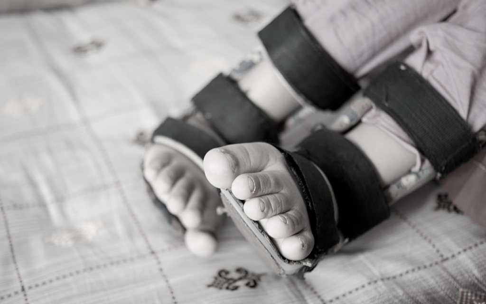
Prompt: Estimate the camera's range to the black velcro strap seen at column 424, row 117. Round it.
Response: 0.34 metres

